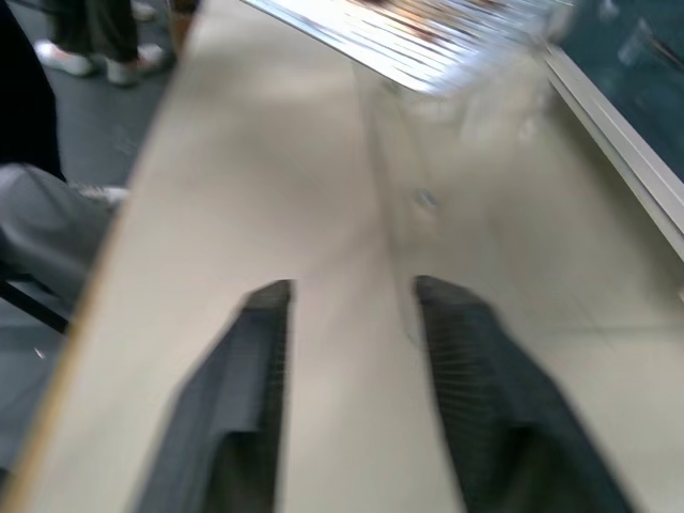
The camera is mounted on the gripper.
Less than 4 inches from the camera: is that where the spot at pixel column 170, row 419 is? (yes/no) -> Yes
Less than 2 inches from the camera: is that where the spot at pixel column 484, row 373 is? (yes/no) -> No
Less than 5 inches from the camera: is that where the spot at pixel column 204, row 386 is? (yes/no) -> Yes
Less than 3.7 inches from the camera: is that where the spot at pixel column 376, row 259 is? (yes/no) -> No
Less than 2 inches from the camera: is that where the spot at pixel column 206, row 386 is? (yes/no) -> No
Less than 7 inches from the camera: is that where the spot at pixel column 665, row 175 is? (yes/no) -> No
